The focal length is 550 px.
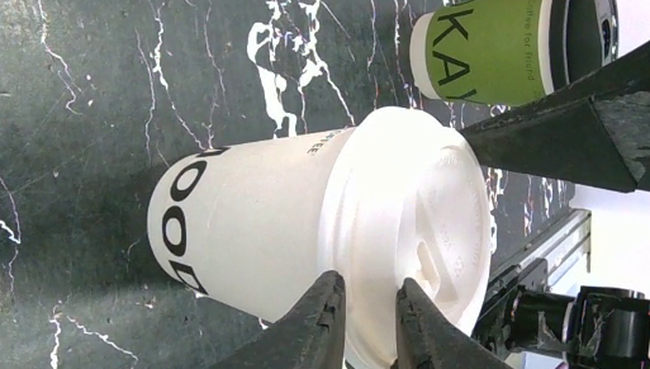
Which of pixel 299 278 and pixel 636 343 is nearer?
pixel 299 278

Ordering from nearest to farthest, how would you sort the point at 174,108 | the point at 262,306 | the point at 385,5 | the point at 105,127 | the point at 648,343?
the point at 262,306
the point at 105,127
the point at 174,108
the point at 385,5
the point at 648,343

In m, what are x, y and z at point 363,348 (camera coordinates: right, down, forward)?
(0.011, 0.048, 0.157)

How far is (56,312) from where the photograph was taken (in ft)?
0.68

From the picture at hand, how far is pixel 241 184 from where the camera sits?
191 mm

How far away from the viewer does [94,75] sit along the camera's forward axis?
216 millimetres

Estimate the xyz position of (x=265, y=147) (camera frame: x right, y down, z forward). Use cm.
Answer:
(-2.1, -1.3, 20.3)

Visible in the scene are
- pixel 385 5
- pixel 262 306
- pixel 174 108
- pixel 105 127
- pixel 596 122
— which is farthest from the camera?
pixel 385 5

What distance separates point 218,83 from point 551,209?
19.70 inches

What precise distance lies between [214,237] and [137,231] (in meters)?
0.05

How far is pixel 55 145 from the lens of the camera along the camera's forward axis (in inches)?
8.10

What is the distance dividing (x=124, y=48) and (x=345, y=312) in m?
0.14

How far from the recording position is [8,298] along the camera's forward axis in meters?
0.19

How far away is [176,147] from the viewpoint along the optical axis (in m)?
0.24

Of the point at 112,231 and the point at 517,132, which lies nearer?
the point at 517,132

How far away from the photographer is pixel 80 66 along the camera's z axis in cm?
21.2

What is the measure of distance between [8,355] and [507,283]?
453 mm

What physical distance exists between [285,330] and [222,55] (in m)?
0.18

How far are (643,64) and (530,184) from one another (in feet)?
1.48

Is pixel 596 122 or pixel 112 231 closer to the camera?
pixel 596 122

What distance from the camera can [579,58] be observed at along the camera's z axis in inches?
11.95

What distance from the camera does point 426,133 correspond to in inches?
6.95

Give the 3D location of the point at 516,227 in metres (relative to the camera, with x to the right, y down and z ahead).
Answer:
(0.198, 0.044, 0.550)
